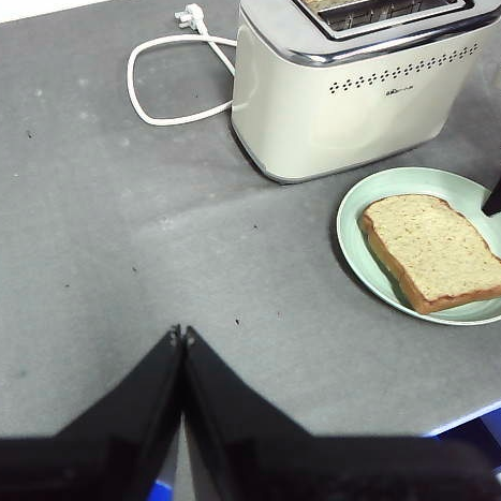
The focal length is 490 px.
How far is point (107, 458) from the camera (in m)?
0.054
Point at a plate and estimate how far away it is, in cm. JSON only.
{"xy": [356, 206], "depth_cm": 54.3}
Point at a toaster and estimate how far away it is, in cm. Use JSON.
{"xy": [356, 83], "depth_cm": 46.2}
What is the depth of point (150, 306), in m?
0.500
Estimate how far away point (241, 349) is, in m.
0.470
